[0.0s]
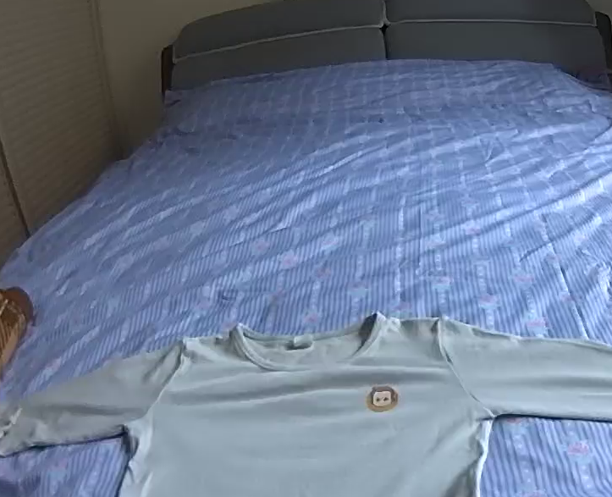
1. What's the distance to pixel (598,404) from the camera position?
Approx. 42.4 centimetres
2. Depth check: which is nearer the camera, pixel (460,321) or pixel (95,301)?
Pixel (460,321)
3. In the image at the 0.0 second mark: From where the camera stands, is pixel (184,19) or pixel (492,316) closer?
Pixel (492,316)
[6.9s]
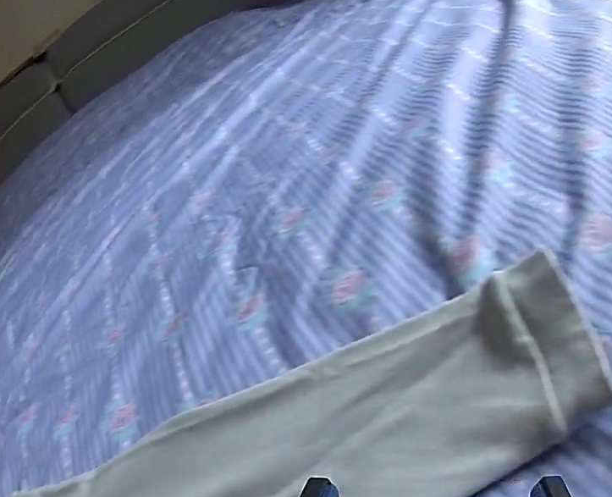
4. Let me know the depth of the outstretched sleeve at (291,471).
Approx. 21.1 centimetres
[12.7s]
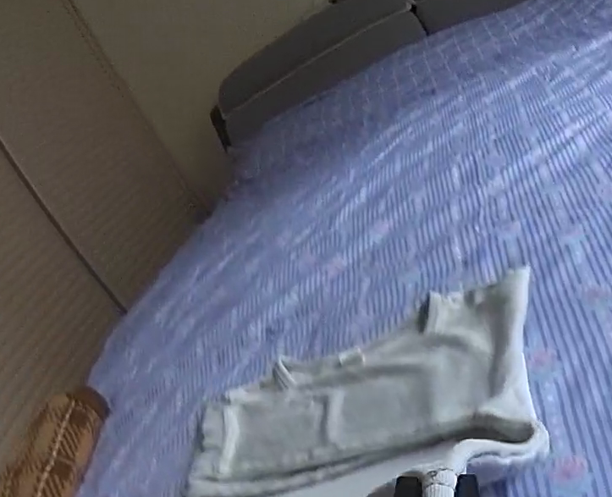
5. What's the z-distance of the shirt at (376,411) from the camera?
Approx. 36.1 centimetres
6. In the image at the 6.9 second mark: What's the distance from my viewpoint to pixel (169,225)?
Approx. 45.4 centimetres
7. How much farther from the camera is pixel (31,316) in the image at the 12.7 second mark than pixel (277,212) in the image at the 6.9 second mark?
121.9 centimetres
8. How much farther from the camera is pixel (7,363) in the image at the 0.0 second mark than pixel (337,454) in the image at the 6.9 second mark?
47.3 centimetres
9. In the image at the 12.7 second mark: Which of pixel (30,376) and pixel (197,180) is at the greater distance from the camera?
Pixel (197,180)
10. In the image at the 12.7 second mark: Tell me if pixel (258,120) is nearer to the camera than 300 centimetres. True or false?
True
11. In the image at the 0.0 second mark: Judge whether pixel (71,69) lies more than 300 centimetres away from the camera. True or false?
False
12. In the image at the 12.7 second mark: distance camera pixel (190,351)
Approx. 68.2 centimetres
